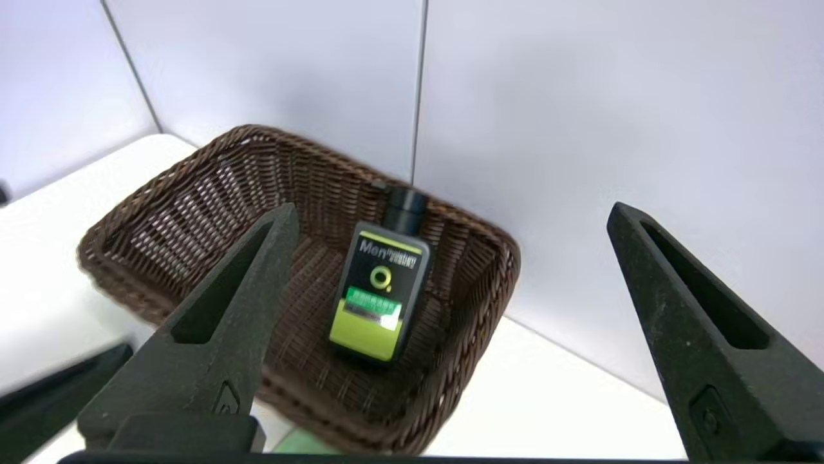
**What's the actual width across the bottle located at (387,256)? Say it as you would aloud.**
Six centimetres.

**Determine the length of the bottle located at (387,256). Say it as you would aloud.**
Fourteen centimetres.

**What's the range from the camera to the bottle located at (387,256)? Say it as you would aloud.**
Thirty-two centimetres.

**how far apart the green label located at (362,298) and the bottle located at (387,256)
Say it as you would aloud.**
Four centimetres.

